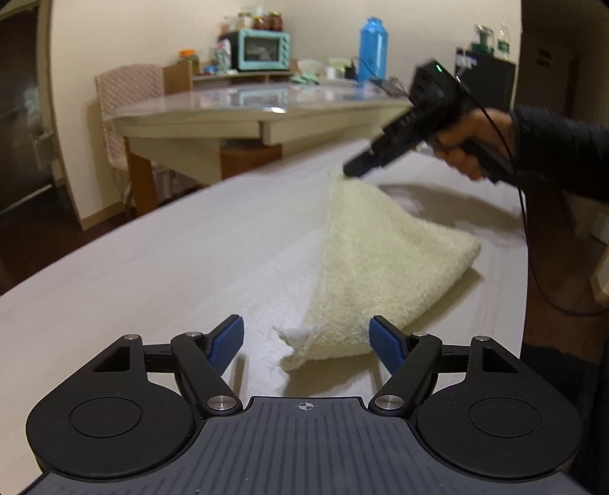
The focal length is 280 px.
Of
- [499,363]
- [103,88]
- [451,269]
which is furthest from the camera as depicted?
[103,88]

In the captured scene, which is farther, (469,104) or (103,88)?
(103,88)

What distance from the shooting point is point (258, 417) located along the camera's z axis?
0.057 meters

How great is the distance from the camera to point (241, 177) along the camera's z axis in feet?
1.306

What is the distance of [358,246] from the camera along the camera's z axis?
0.235 metres

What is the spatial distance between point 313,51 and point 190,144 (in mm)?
1577

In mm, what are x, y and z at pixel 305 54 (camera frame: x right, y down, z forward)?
(-2, -1343, 1633)

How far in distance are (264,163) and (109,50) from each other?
61.63 inches

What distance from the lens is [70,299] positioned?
0.607ft

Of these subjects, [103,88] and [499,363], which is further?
[103,88]

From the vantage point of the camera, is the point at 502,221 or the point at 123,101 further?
the point at 123,101

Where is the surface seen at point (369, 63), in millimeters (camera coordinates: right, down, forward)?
(271, -780, 989)

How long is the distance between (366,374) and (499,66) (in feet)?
4.361

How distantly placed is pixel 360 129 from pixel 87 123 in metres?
1.558

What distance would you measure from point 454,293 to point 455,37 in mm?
1539

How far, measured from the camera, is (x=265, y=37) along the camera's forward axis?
4.956ft

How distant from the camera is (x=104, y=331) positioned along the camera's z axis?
0.544ft

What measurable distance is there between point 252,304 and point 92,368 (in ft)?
0.462

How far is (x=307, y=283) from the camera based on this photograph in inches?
8.71

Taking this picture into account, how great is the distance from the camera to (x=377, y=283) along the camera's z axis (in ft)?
0.652

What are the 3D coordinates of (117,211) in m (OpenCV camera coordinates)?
(-1.249, -0.248, 1.586)

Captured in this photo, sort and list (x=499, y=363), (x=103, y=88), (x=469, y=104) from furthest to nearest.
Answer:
(x=103, y=88)
(x=469, y=104)
(x=499, y=363)

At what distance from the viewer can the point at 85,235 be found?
4.570ft
